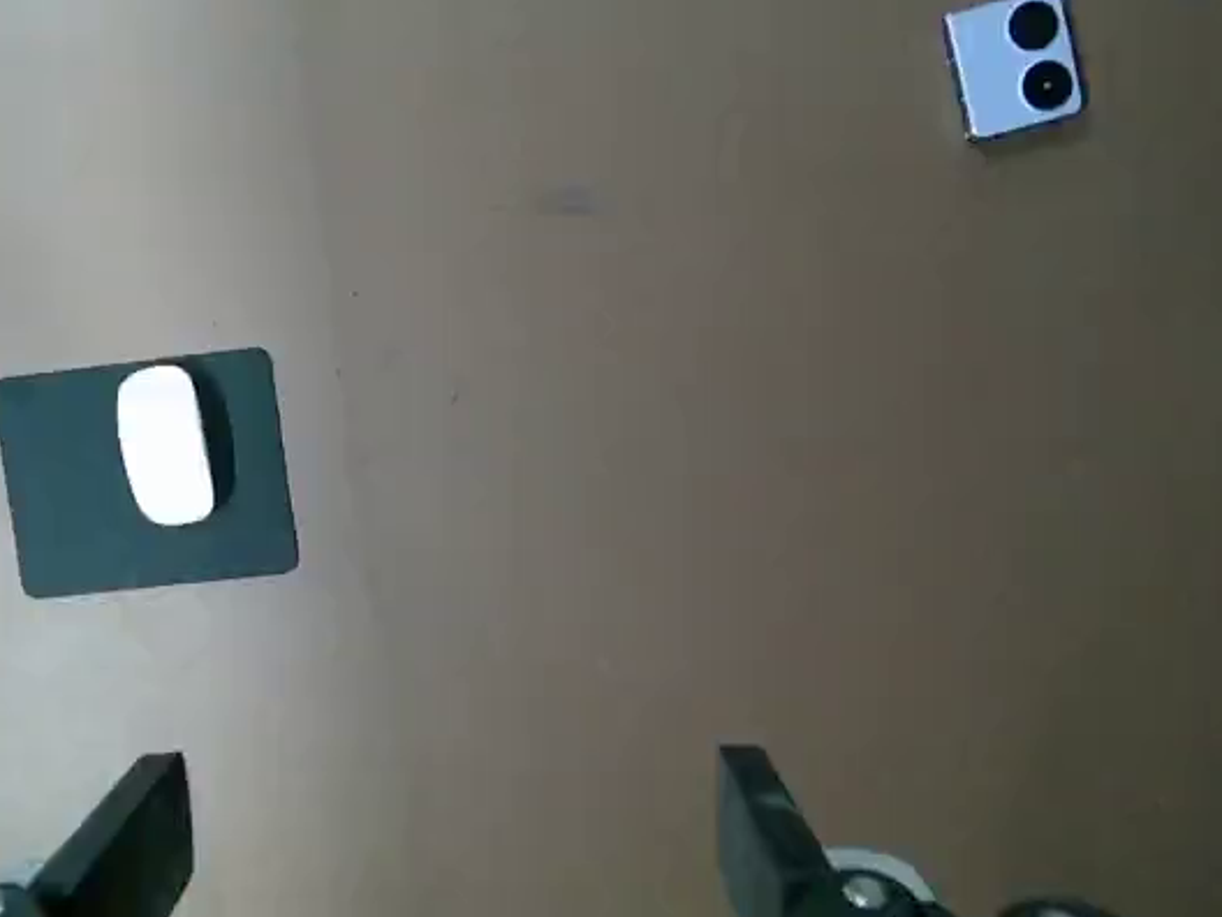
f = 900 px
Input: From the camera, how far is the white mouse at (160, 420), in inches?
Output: 25.0
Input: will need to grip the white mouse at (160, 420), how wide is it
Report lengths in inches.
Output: 2.4
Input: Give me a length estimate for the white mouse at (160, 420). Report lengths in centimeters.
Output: 11.4
